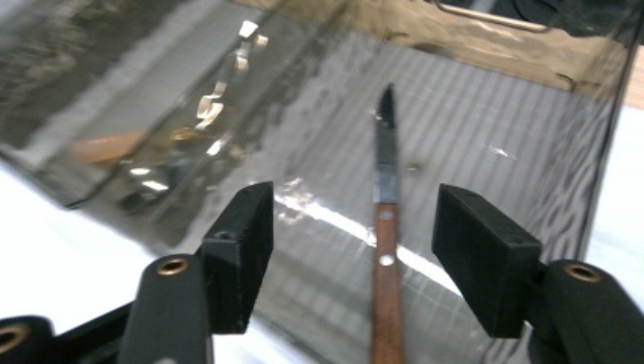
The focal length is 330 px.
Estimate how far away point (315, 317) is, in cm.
18.7
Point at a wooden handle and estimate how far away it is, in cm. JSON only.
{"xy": [388, 299], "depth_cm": 18.2}
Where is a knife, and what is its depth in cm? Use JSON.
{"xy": [388, 205], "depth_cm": 21.1}
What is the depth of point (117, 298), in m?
0.207
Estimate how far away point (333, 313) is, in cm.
18.7
